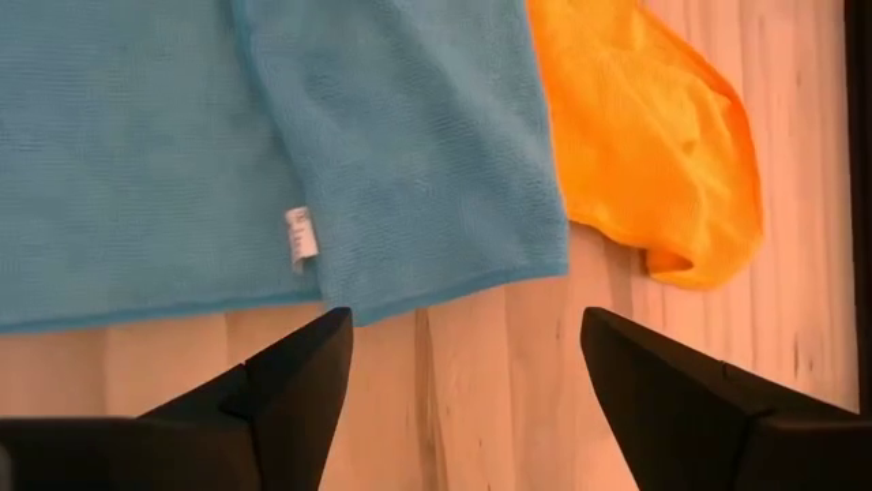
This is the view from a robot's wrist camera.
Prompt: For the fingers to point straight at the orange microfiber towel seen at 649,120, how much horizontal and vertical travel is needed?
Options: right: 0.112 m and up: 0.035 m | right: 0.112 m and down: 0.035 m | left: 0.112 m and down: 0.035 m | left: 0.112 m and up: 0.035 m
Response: right: 0.112 m and up: 0.035 m

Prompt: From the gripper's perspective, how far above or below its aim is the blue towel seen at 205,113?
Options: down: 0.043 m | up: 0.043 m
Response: up: 0.043 m

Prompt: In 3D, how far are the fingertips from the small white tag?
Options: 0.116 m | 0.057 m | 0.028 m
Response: 0.116 m

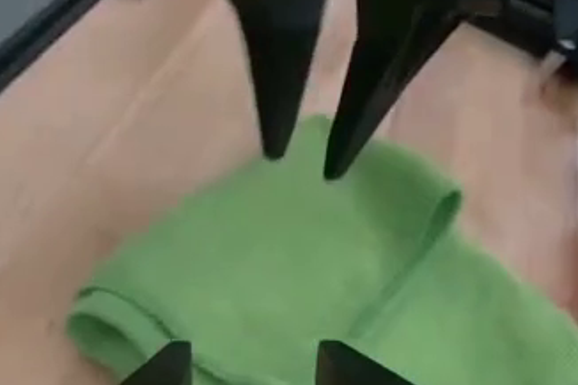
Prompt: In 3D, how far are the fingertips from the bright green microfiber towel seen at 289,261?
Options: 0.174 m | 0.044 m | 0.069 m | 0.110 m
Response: 0.174 m

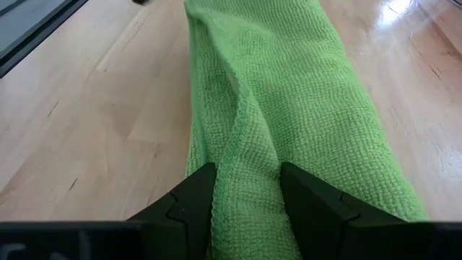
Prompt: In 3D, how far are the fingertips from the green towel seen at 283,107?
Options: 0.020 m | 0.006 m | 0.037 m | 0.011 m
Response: 0.037 m

